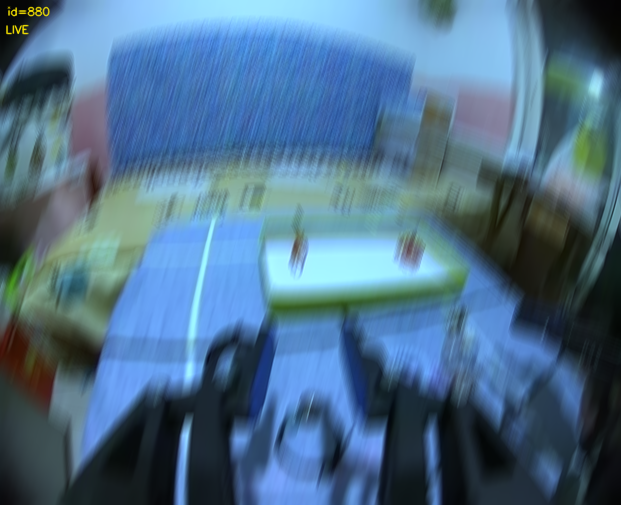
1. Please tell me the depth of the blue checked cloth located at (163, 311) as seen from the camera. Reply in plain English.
Seen from the camera, the blue checked cloth located at (163, 311) lies at a depth of 8.9 inches.
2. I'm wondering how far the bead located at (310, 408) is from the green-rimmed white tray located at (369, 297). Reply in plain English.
The real-world distance between the green-rimmed white tray located at (369, 297) and the bead located at (310, 408) is approximately 5.3 inches.
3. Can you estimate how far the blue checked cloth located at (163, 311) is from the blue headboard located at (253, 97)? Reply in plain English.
distance from the blue headboard located at (253, 97) to the blue checked cloth located at (163, 311) is roughly 51.5 inches
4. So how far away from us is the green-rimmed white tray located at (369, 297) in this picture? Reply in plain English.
The estimated depth of the green-rimmed white tray located at (369, 297) from the camera is 9.9 inches.
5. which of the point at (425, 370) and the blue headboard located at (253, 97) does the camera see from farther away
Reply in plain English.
Out of the point at (425, 370) and the blue headboard located at (253, 97), the one further from the camera is the blue headboard located at (253, 97).
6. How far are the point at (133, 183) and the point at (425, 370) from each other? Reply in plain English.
The point at (133, 183) and the point at (425, 370) are 46.0 inches apart.
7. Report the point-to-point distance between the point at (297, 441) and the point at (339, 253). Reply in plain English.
As the crow flies, the point at (297, 441) to the point at (339, 253) is 10.6 inches.
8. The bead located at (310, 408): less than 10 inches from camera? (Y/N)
Y
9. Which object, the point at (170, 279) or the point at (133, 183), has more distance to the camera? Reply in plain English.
Given the point at (170, 279) and the point at (133, 183), the farther one from the lens is the point at (133, 183).
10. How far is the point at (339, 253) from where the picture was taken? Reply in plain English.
In camera coordinates, the point at (339, 253) has a depth of 14.2 inches.
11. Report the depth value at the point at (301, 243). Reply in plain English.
The distance from the camera to the point at (301, 243) is 13.7 inches.
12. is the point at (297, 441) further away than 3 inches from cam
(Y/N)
Y
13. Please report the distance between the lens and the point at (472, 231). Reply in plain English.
Seen from the camera, the point at (472, 231) lies at a depth of 29.0 inches.
